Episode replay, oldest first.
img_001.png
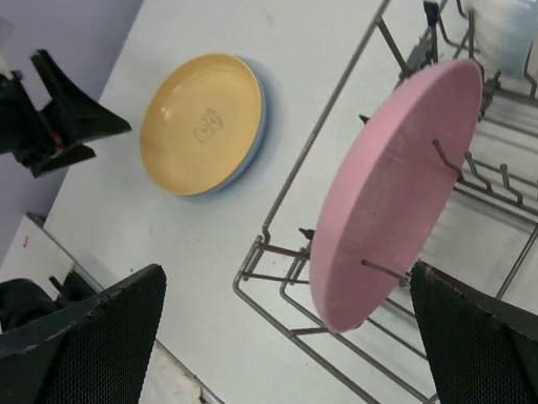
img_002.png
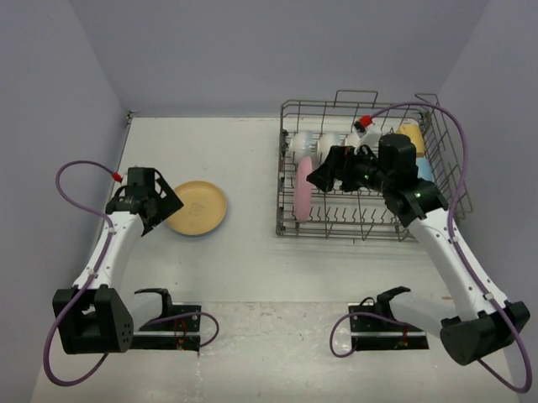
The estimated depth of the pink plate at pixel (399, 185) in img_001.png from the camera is 12.1 in.
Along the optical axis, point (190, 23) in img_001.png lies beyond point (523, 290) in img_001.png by 12.6 in.
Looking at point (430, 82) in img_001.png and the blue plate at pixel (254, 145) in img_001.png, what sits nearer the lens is point (430, 82) in img_001.png.
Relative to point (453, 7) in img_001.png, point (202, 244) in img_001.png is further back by 4.9 in.
